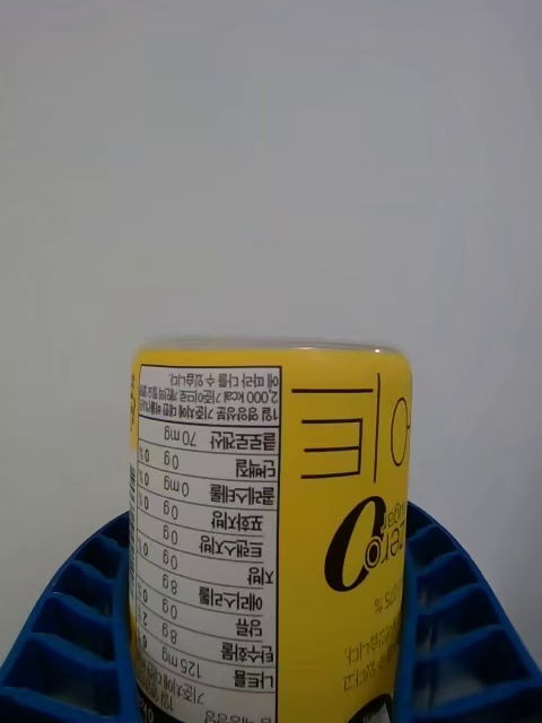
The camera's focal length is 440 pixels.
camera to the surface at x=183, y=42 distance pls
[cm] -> 27.1 cm
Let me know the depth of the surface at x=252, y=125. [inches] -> 11.3 in
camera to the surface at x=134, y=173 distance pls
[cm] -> 24.9 cm
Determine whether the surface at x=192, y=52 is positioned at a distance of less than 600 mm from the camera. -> yes
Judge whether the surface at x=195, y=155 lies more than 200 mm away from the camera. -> yes
